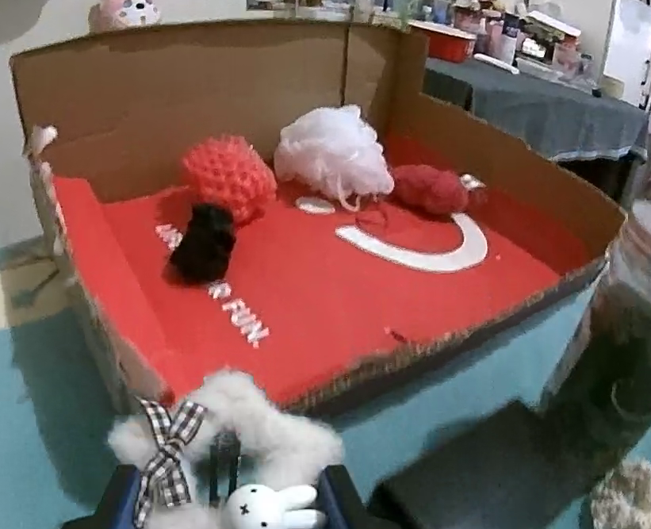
Query: please estimate depth for the cardboard box seen at (x=491, y=139)
Use metres.
Result: 0.408 meters
Query: which is deeper the white bath pouf seen at (x=336, y=151) or the white fluffy scrunchie seen at (x=229, y=480)
Result: the white bath pouf
Query: What margin of depth does pixel (x=424, y=109) have over the red knitted ball seen at (x=229, y=178), in metres?
Result: 0.140 meters
Query: Measure how far pixel (x=424, y=109) and the white bath pouf seen at (x=336, y=151) are from each other. Use metres.
Result: 0.149 meters
Query: Which is further off, pixel (x=116, y=298) or pixel (x=557, y=461)?
Result: pixel (x=116, y=298)
Query: Pixel (x=82, y=511) is how far from the camera, in metres?
Result: 0.154 meters
